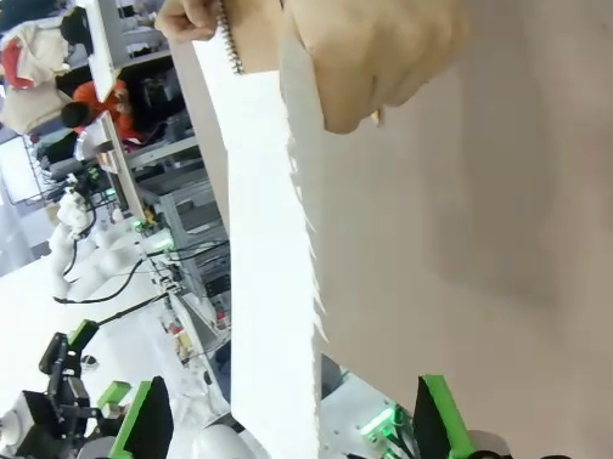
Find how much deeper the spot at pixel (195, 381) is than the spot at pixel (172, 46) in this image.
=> roughly 1843 mm
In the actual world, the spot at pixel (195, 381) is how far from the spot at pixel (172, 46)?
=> roughly 2291 mm
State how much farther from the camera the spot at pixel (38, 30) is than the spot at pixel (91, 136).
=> roughly 768 mm
